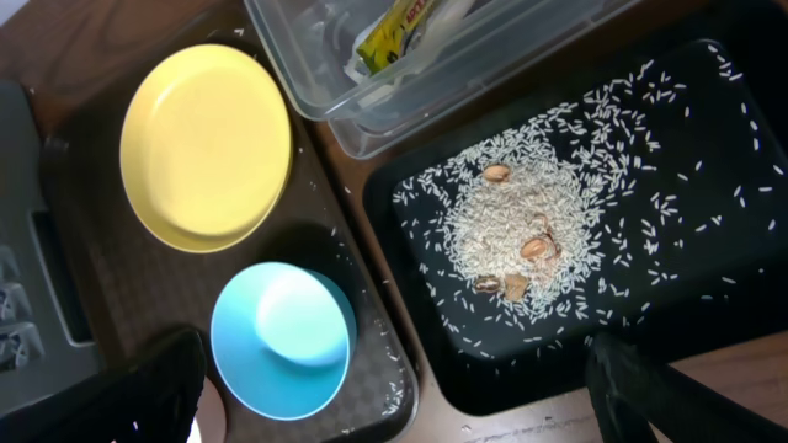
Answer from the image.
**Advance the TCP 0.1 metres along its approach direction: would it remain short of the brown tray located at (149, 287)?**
yes

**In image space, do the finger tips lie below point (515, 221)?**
yes

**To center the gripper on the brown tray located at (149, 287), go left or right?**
left

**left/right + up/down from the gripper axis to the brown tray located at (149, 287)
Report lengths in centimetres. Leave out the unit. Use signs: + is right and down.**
(-24.1, 15.3)

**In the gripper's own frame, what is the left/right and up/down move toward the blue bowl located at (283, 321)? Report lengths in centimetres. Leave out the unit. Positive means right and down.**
(-9.4, 15.4)

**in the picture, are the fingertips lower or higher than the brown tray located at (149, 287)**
lower

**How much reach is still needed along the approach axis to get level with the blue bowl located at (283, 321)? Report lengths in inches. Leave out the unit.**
8.2

